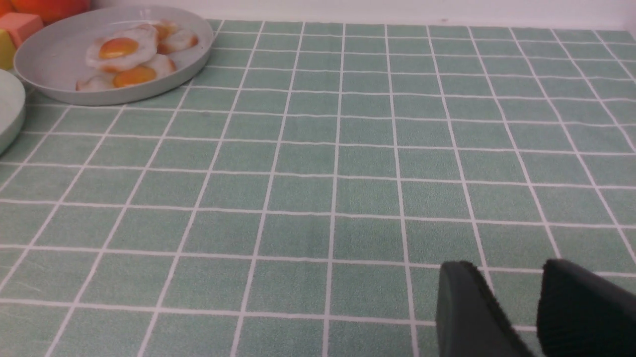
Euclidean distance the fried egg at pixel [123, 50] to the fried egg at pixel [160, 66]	4.1cm
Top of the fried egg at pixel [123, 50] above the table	2.4cm
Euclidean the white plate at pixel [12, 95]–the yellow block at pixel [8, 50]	7.7cm
